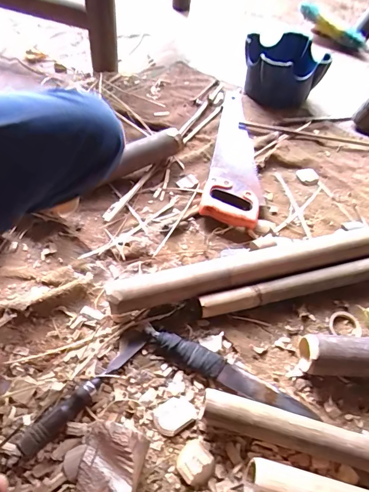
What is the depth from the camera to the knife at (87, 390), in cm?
51.3
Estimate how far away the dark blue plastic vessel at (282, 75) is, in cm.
96.5
